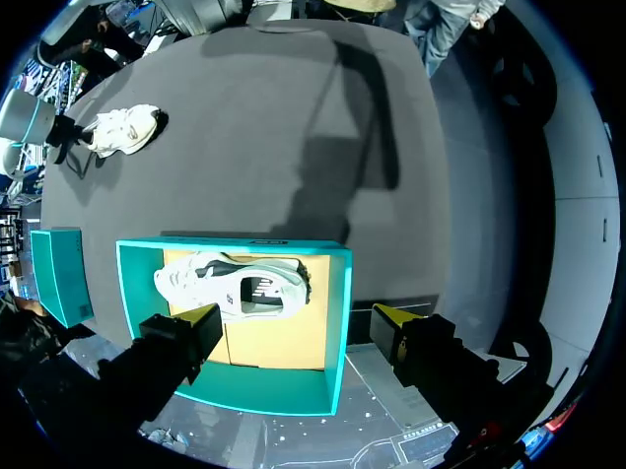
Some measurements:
Q1. Is the spot at (344, 73) less than 0.2 meters from the camera? (yes/no)
A1. No

Q2. I need to know which of the spot at (386, 387) and the spot at (290, 84) is farther from the camera.
A2. The spot at (290, 84)

Q3. dist the spot at (355, 233) to the spot at (290, 84) (metres)?
A3. 0.346 meters

Q4. What's the distance between the spot at (435, 112) and the spot at (160, 192) (metres)?
A4. 0.672 meters

